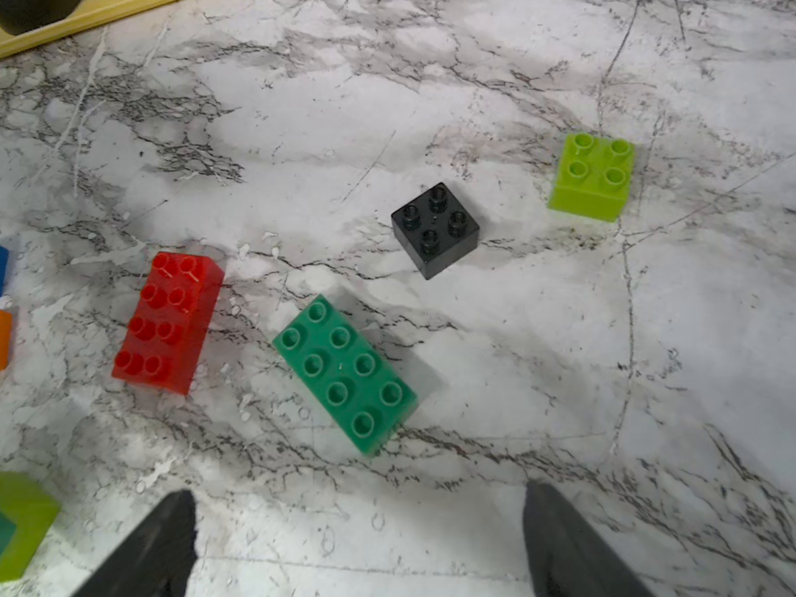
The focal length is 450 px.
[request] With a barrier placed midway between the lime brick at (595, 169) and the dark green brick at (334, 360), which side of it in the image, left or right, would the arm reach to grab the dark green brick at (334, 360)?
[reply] left
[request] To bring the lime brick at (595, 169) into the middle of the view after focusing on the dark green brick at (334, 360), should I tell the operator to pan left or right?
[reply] right
